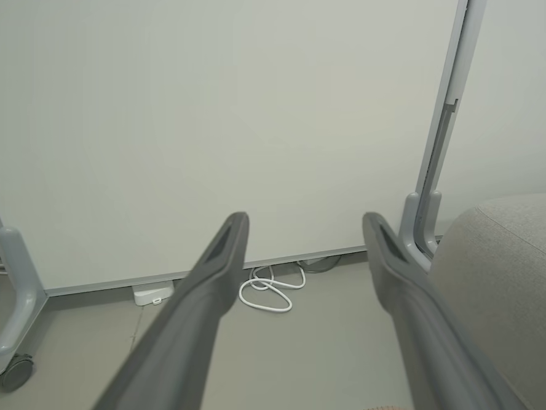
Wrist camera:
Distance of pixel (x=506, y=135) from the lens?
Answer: 30.8 inches
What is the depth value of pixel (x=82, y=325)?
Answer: 29.1 inches
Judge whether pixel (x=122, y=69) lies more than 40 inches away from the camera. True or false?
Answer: false
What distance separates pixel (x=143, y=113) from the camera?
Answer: 23.7 inches
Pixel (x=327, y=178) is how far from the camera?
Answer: 29.2 inches
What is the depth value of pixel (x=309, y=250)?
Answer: 32.9 inches
